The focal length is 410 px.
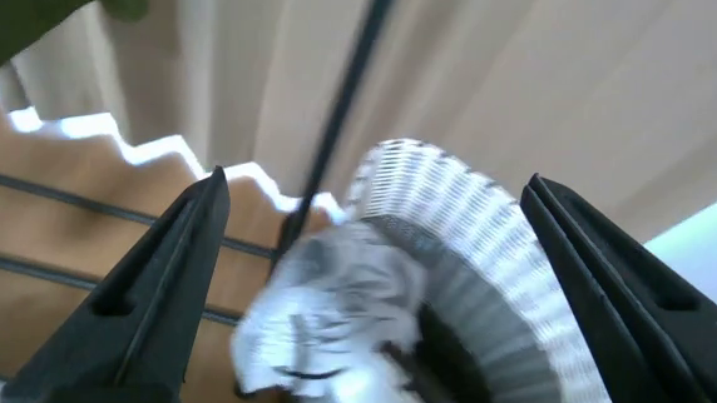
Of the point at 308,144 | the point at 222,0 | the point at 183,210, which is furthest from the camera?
the point at 308,144

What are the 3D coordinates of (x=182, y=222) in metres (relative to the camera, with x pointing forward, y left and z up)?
(0.122, 0.054, -0.006)

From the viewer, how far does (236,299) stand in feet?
2.516

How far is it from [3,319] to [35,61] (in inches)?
18.42

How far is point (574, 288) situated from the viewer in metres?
0.127

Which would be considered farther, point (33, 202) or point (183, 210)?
point (33, 202)

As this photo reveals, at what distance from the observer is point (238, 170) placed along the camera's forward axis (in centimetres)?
90.7

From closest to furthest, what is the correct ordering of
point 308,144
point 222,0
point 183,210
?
point 183,210
point 222,0
point 308,144

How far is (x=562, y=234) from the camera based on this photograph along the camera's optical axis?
0.130 meters

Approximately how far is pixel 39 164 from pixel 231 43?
45.7 cm

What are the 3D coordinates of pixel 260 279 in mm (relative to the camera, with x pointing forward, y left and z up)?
(803, 197, -156)

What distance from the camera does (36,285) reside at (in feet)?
2.184

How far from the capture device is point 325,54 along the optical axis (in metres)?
0.687

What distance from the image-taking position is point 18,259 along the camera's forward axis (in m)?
0.675

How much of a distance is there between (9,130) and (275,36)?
22.81 inches

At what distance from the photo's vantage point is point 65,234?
71.9 cm

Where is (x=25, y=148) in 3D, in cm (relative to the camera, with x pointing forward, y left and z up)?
(77.2, 65.4, 10.5)

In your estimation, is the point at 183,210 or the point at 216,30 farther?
the point at 216,30

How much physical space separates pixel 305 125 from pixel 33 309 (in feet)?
1.868

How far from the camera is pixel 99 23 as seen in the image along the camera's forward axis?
0.653 meters

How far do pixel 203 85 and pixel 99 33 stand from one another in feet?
0.597

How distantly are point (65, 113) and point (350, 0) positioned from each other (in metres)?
0.642
